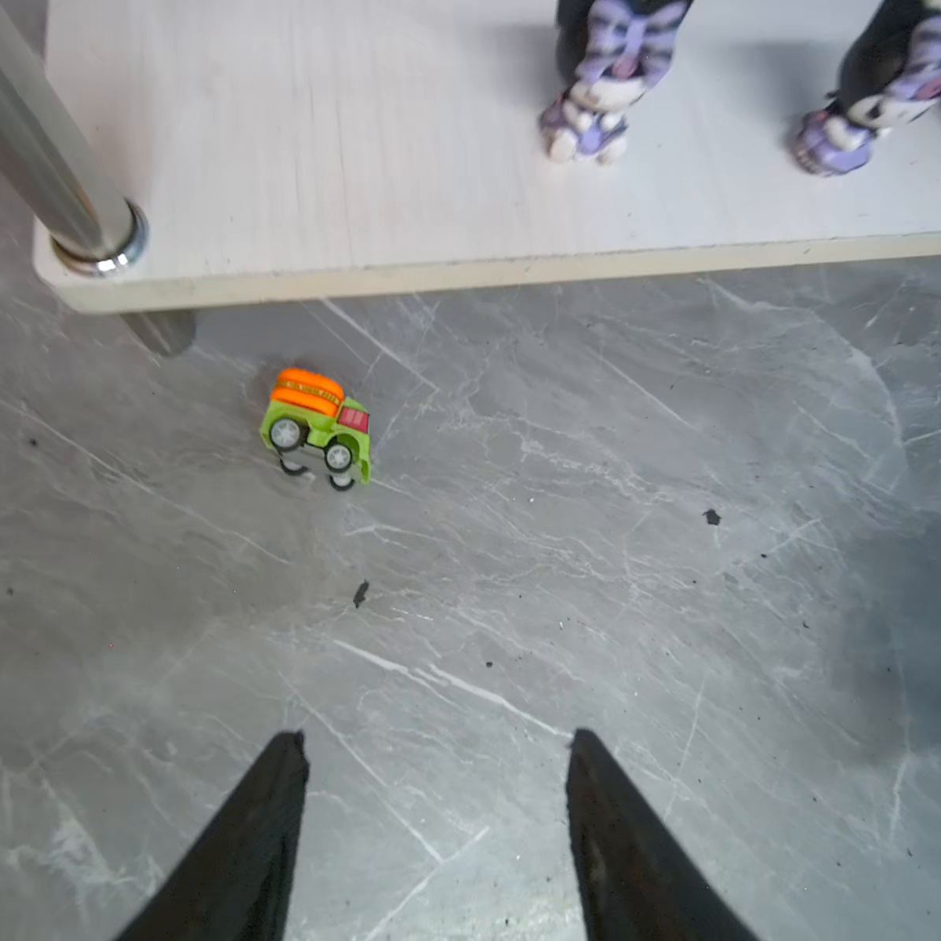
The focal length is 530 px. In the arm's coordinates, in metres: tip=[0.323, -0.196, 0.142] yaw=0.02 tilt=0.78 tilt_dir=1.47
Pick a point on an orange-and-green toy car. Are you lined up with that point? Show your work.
Orange-and-green toy car: pixel (314, 416)
Going straight down, the gripper lands at: (391, 694)
Error right in the picture ≈ -0.035 m
Error up in the picture ≈ 0.102 m
Picture right, in the arm's axes = (cos(yaw), sin(yaw)) = (cos(0.02), sin(0.02)) = (1.000, 0.020)
Picture up, in the arm's axes = (-sin(yaw), cos(yaw)) = (-0.020, 1.000)
Move = error right × picture right + error up × picture up = -0.035 × (1.000, 0.020) + 0.102 × (-0.020, 1.000) = (-0.037, 0.101) m
Goal = tip + move = (0.323, -0.196) + (-0.037, 0.101) = (0.286, -0.095) m
Length of the move = √((-0.037)² + 0.101²) = 0.108 m
Lined up (within 0.02 m)? 0.108 ≥ 0.02, so no
